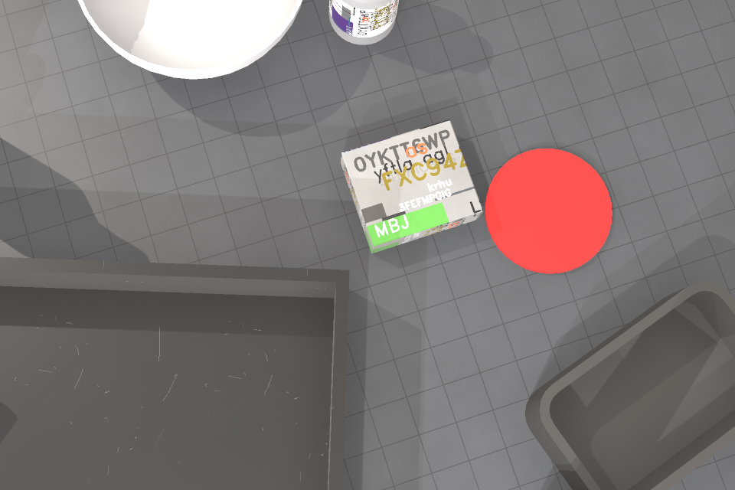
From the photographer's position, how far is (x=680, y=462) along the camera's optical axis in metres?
0.751

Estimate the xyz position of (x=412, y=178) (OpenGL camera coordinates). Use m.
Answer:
(0.033, 0.049, -0.791)

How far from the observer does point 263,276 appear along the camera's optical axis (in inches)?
28.54

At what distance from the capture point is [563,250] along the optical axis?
811mm

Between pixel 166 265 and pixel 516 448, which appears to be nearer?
pixel 166 265

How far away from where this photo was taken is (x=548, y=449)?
0.768m

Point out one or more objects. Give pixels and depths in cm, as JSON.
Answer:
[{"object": "coaster", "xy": [548, 210], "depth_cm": 81.7}]

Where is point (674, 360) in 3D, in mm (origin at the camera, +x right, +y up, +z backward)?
(227, -85, -800)

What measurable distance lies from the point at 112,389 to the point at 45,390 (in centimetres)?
4.8

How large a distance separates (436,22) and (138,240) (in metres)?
0.286

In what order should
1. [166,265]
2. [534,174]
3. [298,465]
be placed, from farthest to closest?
[534,174] > [298,465] > [166,265]

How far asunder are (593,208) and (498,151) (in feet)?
0.277

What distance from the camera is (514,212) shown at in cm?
81.5

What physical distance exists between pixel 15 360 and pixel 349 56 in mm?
337

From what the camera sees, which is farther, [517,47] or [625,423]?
[517,47]

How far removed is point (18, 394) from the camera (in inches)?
30.41

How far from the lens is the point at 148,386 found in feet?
2.552

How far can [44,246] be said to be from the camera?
797 millimetres
